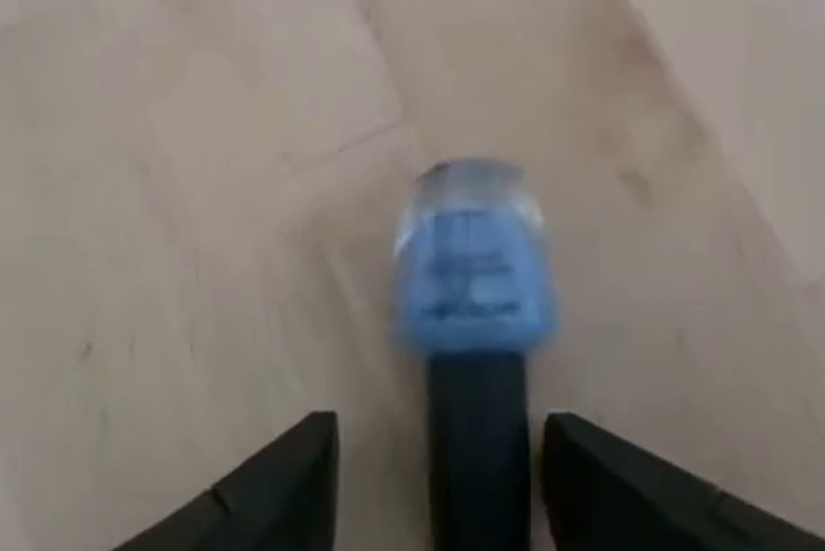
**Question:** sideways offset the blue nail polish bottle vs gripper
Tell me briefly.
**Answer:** Approximately 4 mm to the right.

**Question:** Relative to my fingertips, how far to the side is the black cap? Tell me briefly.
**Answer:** Estimate: 5 mm to the right.

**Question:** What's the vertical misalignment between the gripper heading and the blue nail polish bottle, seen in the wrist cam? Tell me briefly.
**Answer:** 28 mm up relative to the gripper axis.

